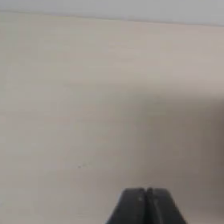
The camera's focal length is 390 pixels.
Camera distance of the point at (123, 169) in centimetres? 37.2cm
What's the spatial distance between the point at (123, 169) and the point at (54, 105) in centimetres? 12.5cm
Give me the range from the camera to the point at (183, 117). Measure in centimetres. 44.4cm
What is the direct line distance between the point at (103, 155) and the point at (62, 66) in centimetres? 17.6cm
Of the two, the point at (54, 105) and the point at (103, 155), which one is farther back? The point at (54, 105)
